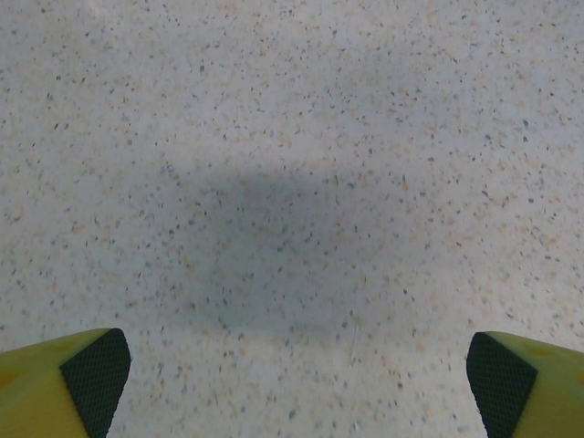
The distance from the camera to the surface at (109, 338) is 8.5 cm.
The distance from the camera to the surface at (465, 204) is 20.3 cm.
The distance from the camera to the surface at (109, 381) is 8.5 cm.
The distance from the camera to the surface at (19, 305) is 19.1 cm.
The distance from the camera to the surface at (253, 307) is 18.7 cm.
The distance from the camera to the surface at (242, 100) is 23.1 cm.
